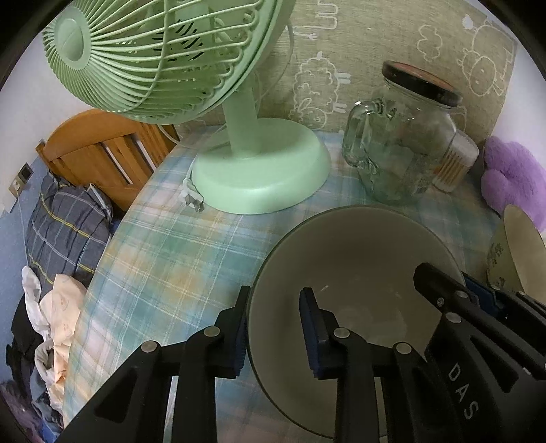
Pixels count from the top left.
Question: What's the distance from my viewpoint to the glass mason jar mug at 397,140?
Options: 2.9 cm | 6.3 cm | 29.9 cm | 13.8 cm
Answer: 13.8 cm

